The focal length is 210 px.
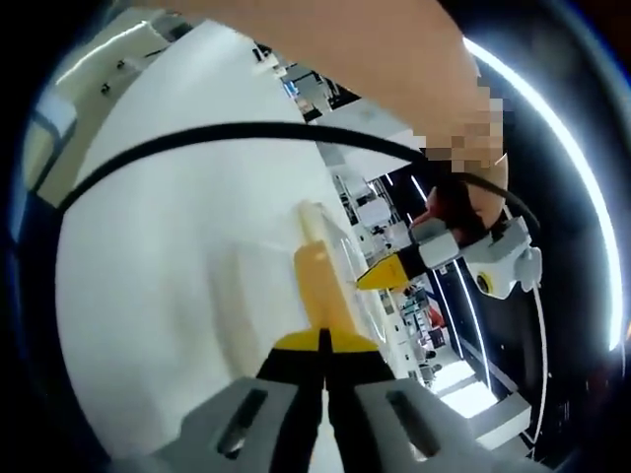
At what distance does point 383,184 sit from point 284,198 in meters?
5.857

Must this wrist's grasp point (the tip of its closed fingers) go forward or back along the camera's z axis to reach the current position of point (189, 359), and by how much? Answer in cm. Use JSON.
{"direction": "back", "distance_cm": 5.1}

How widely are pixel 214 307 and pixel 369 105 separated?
3738mm

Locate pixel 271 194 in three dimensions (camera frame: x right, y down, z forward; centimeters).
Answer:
(-7.8, -6.2, 27.8)

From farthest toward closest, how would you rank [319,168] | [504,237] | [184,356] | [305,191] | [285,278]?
[319,168]
[305,191]
[285,278]
[504,237]
[184,356]

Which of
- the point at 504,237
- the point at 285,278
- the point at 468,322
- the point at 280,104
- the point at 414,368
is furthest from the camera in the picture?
the point at 468,322

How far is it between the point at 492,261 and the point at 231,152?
303 mm

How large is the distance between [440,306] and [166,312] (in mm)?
5609

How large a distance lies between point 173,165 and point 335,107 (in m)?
3.886

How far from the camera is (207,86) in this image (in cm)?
19.2

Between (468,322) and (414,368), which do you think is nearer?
(414,368)

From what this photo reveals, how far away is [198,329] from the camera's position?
0.093 meters

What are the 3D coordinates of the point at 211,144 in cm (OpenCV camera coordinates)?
(-12.0, -9.8, 17.4)

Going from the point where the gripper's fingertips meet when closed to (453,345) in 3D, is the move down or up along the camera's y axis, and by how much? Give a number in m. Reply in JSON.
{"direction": "down", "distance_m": 2.783}

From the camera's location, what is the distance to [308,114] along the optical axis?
10.996 feet

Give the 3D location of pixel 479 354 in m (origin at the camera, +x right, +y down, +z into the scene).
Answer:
(3.783, 2.867, 3.536)

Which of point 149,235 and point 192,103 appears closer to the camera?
point 149,235

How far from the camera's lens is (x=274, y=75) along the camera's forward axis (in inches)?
41.88

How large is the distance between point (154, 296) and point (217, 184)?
121 millimetres

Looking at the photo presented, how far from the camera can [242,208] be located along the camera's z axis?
7.62 inches

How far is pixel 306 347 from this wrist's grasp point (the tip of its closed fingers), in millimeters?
48

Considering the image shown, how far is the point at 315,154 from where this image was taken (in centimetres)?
105.4

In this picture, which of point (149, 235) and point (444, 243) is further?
point (444, 243)

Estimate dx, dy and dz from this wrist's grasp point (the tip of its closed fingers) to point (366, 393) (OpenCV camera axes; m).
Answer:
(0.001, -0.006, -0.075)

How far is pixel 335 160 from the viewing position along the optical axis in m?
1.870

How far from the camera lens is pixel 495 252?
0.148m

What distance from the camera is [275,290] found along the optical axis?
0.190m
